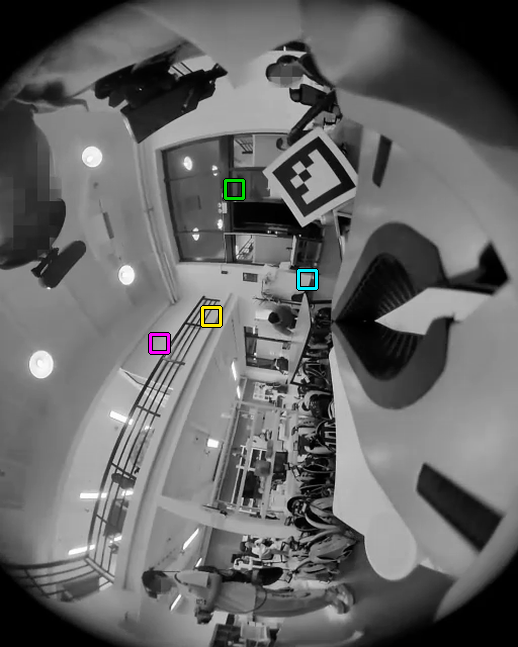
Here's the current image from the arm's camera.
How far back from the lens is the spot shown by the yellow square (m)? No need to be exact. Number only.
4.1
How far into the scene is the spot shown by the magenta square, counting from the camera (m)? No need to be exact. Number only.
3.8
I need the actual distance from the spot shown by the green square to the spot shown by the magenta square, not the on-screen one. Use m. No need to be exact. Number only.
4.5
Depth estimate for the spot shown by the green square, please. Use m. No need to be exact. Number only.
3.1
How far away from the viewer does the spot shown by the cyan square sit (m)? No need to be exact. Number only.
4.1
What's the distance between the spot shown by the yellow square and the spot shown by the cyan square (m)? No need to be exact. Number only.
2.9
